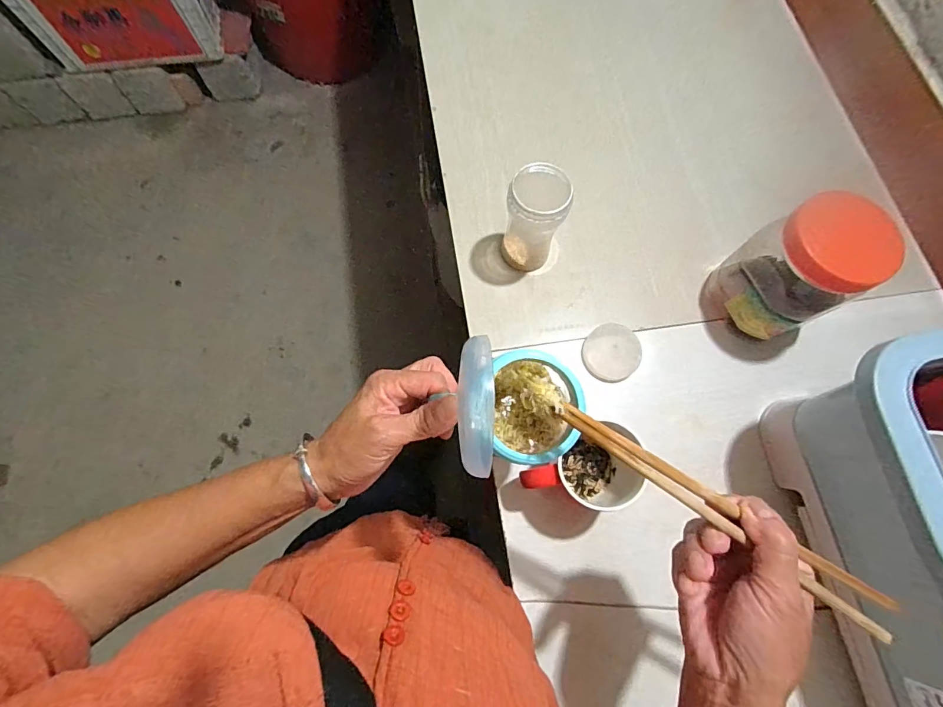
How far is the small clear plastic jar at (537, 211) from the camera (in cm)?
47.2
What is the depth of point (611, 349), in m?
0.472
